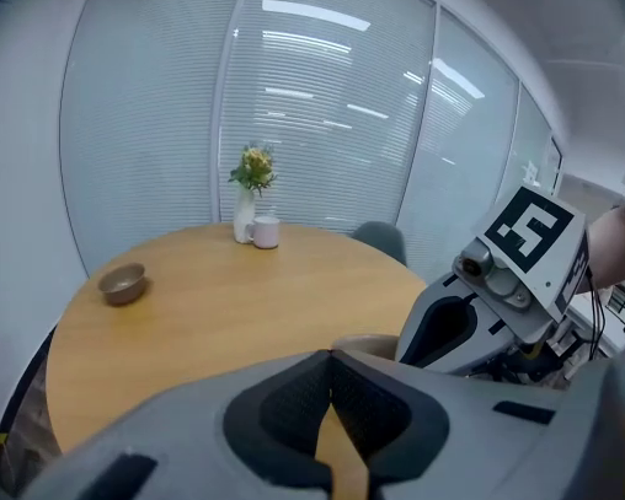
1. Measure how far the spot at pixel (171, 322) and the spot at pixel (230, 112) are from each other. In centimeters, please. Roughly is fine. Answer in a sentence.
It's about 91cm.
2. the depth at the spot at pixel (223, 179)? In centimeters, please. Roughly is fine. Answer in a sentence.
The depth is 87cm.
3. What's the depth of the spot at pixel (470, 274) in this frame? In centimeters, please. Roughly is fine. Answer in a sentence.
It's 13cm away.
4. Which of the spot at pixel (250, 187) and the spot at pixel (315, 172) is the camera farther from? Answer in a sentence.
The spot at pixel (315, 172) is more distant.
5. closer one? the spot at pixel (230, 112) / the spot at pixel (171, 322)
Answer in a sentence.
The spot at pixel (171, 322) is closer to the camera.
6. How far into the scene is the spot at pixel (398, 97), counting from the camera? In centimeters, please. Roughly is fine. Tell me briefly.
80cm from the camera.
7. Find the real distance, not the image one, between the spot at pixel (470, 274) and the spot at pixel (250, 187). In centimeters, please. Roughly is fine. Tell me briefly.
Straight line: 59cm.
